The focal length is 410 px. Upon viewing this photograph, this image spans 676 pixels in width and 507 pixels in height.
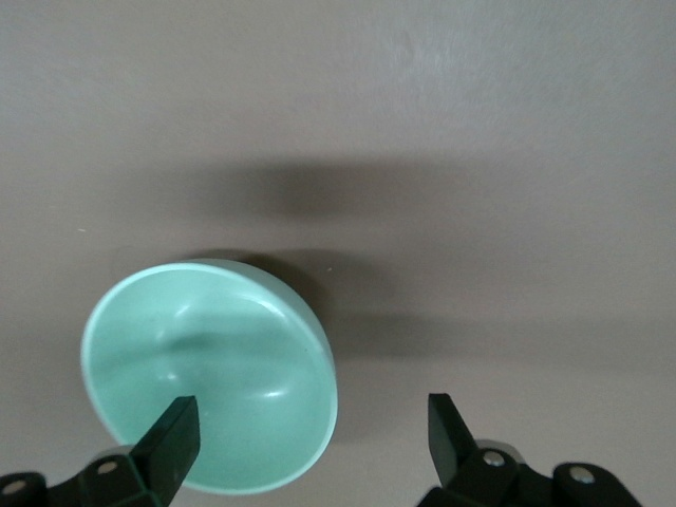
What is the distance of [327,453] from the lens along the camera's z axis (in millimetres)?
280

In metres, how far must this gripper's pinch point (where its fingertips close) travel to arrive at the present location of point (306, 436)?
0.077

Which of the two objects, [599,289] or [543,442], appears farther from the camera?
[543,442]

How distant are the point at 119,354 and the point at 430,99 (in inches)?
8.64

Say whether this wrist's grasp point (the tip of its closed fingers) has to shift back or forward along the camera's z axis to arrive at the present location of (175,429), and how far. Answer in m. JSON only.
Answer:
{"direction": "back", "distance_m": 0.034}

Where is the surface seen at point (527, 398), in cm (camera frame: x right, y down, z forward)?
(11.3, 8.7, 24.6)

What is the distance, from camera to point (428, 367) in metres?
0.249

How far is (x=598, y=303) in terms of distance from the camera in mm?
222

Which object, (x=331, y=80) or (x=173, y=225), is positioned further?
(x=173, y=225)

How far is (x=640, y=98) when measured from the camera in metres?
0.191

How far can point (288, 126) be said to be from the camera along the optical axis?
218 millimetres

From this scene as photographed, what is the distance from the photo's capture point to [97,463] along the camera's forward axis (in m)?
0.105

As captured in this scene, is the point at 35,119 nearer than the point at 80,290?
Yes

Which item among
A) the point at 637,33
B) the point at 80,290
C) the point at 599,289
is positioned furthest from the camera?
the point at 80,290

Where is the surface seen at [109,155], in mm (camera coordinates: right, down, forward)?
(-135, -58, 237)

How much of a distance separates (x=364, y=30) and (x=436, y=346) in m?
0.177

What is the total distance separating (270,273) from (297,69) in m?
0.114

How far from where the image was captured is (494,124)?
203mm

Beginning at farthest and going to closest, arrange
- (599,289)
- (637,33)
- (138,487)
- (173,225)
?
(173,225) > (599,289) > (637,33) > (138,487)

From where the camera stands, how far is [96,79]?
0.736 ft

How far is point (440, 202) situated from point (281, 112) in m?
0.097

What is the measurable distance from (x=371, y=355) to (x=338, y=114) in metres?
0.142

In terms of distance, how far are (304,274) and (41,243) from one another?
174 mm

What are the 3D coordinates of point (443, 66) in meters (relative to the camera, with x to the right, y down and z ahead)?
(0.050, -0.092, 0.199)

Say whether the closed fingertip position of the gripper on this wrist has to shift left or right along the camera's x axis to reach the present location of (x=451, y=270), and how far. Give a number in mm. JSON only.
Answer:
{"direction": "right", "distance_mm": 73}

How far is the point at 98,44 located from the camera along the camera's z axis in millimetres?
218

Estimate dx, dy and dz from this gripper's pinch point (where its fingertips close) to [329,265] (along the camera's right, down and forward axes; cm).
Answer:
(0.4, -5.4, 7.5)
